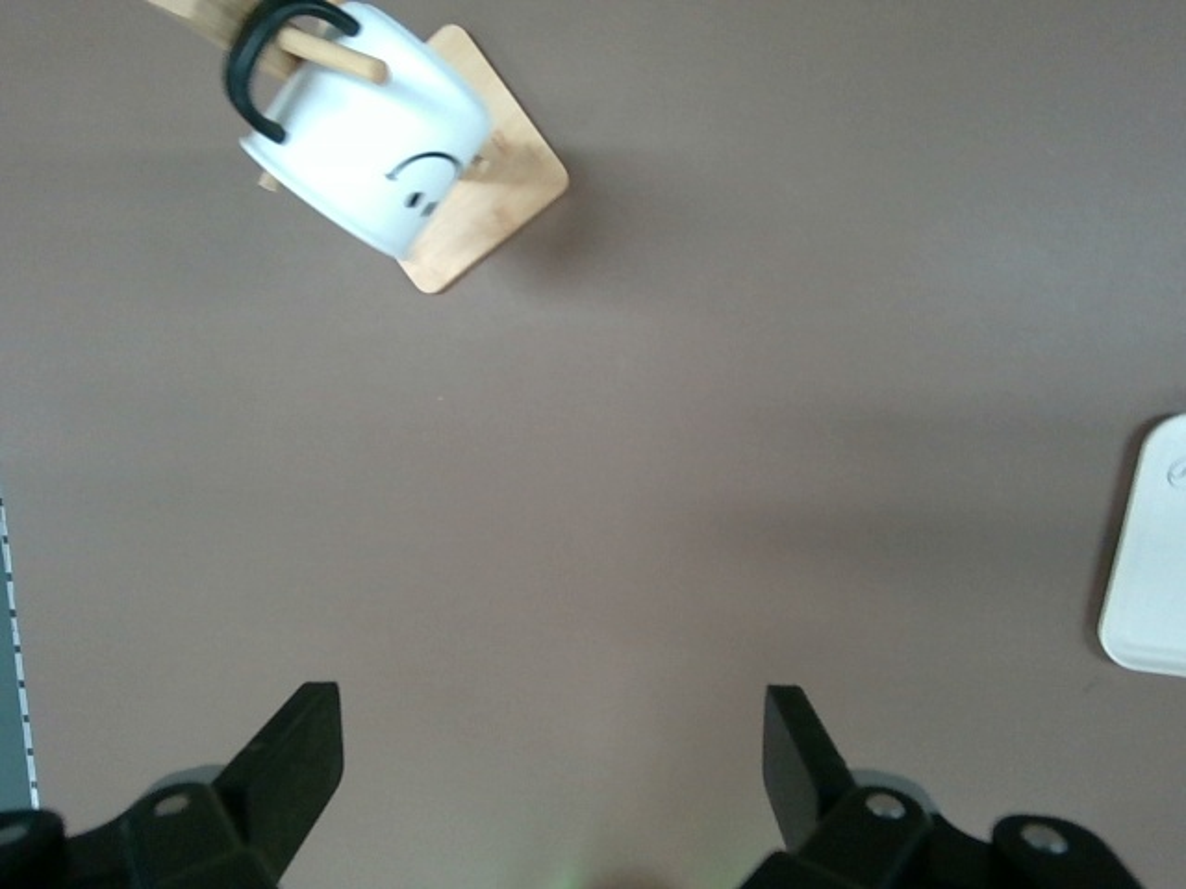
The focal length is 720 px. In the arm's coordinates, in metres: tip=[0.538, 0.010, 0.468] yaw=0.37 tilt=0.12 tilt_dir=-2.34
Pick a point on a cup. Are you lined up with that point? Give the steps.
Cup: pixel (371, 134)
Spot straight below the gripper: (648, 446)
Error right in the picture: about -0.111 m
Error up in the picture: about 0.185 m
Picture right, in the arm's axes = (cos(yaw), sin(yaw)) = (cos(0.37), sin(0.37)) = (0.932, 0.362)
Picture up, in the arm's axes = (-sin(yaw), cos(yaw)) = (-0.362, 0.932)
Move = error right * picture right + error up * picture up = -0.111 * (0.932, 0.362) + 0.185 * (-0.362, 0.932) = (-0.170, 0.132) m
Target = tip + move = (0.538, 0.010) + (-0.170, 0.132) = (0.368, 0.142) m
Distance to move = sqrt((-0.170)^2 + 0.132^2) = 0.215 m
Lined up (within 0.02 m)? 0.215 >= 0.02, so no
